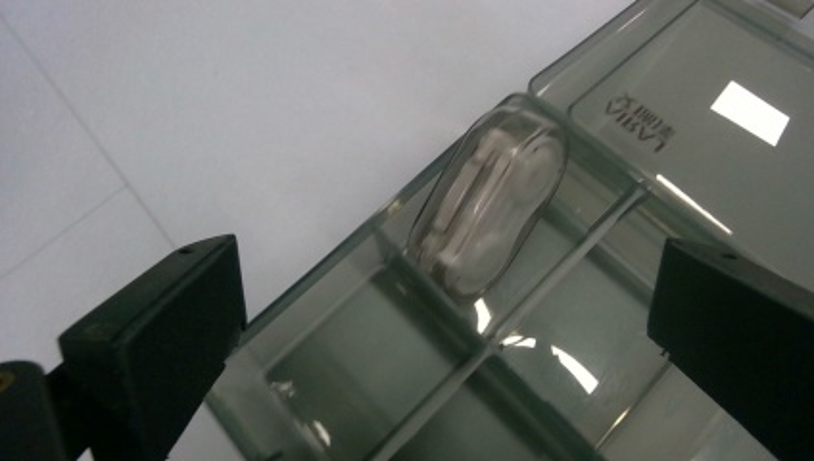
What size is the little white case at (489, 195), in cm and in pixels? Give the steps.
Real size ≈ 5.8 cm
Edges: (437, 281), (541, 113)
Size in the image = √((541 − 437)² + (281 − 113)²) = 198 px
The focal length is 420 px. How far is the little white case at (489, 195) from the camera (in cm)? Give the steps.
Distance = focal length × real size ÷ size in the image = 420 × 5.8 ÷ 198 = 12.3 cm
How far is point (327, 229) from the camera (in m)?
0.167
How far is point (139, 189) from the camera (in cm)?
17.7
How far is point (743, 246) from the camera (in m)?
0.155
